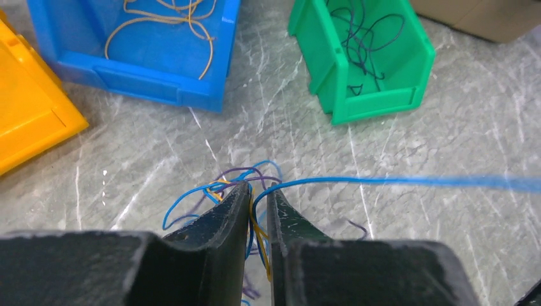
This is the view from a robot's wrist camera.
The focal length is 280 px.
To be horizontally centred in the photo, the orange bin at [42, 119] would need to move right.
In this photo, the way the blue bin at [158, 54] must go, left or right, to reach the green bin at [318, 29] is right.
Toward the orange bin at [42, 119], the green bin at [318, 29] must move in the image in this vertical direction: down.
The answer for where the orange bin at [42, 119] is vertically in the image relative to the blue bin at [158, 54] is down.
